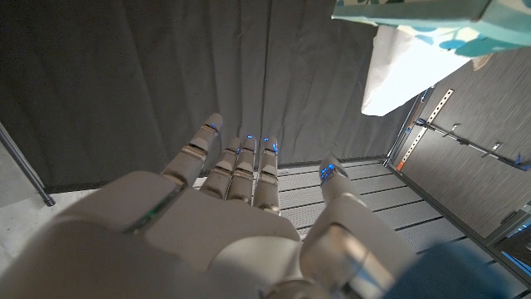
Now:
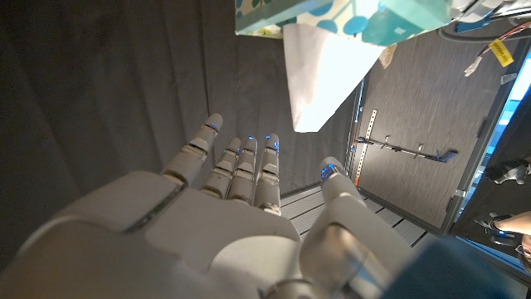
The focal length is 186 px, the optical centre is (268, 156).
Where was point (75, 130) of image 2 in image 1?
[157, 68]
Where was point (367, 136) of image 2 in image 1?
[430, 120]
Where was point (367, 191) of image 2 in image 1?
[409, 178]
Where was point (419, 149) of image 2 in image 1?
[493, 148]
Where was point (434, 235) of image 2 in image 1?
[474, 242]
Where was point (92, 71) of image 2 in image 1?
[173, 14]
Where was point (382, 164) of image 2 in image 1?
[437, 155]
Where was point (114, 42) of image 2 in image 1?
out of view
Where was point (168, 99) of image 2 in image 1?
[231, 49]
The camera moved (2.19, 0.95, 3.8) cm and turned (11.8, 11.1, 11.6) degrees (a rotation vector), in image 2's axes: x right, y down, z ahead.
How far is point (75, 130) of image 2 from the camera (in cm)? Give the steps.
In image 1: (157, 68)
Lens distortion: small, but non-square pixels can throw off triangulation
Depth ≈ 45.9 cm
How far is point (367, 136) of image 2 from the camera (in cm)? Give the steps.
In image 1: (430, 120)
Lens distortion: small
Corrected for the turn = (430, 120) rotated by (-11.8, -11.1, -11.6) degrees = (367, 137)
Parallax in y = 137 − 136 = 1 px, too small to triangulate
Depth ≈ 216.0 cm
